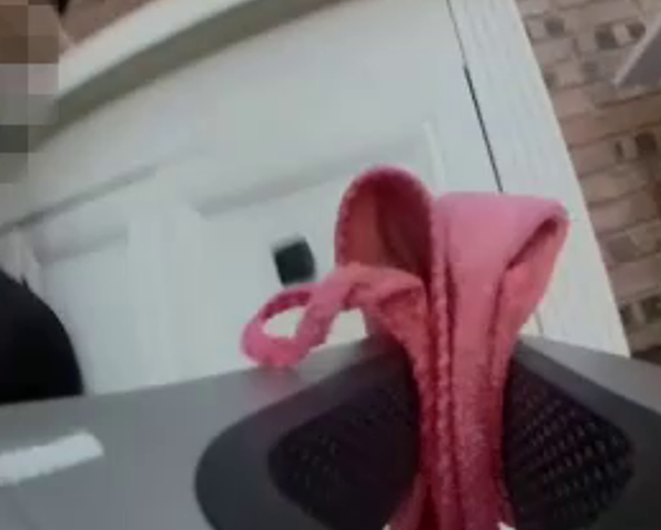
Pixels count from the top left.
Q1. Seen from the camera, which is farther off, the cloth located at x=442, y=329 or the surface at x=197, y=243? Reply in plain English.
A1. My answer is the surface at x=197, y=243.

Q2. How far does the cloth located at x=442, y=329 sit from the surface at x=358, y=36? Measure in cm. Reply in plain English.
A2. They're about 26.3cm apart.

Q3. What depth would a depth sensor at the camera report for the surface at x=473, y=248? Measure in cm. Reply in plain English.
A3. It's about 9.6cm away.

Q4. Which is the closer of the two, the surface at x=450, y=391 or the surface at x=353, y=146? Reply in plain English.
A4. The surface at x=450, y=391 is nearer.

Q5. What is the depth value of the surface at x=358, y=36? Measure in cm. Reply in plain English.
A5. I'd estimate 27.4cm.

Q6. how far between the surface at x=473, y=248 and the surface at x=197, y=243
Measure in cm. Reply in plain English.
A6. Roughly 28.6cm in a straight line.

